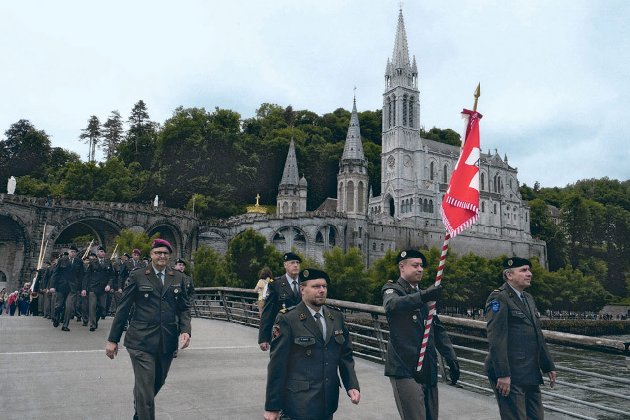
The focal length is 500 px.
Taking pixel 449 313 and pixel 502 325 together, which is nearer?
pixel 502 325

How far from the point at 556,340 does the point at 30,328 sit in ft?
45.1

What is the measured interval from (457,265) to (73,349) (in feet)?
171

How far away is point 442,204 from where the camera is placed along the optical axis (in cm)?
640

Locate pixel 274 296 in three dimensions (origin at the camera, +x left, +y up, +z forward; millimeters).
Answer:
(615, -1297, 7540)

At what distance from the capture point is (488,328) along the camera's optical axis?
5.16 m

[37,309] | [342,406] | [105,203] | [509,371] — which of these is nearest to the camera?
[509,371]

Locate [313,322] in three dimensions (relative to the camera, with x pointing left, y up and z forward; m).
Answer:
(0.01, -0.97, 4.31)

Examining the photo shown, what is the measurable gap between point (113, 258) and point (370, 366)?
14769 mm

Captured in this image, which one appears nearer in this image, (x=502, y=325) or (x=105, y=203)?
(x=502, y=325)

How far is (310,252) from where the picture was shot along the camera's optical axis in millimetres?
58636

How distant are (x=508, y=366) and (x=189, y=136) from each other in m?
69.5

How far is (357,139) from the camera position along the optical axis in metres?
70.9

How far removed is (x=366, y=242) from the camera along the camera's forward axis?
2610 inches

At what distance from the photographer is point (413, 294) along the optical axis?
4.77 metres

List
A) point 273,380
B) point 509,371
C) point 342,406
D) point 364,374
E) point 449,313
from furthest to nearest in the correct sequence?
point 449,313 > point 364,374 > point 342,406 > point 509,371 > point 273,380

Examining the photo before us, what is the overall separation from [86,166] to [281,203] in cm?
2629

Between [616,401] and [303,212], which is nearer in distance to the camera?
[616,401]

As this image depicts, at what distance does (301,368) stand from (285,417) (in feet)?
1.43

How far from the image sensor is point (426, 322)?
5.17m

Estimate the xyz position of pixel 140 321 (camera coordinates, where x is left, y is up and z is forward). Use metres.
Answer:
(1.98, -1.26, 5.67)

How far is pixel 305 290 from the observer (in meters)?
4.42

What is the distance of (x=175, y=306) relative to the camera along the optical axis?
6028 millimetres
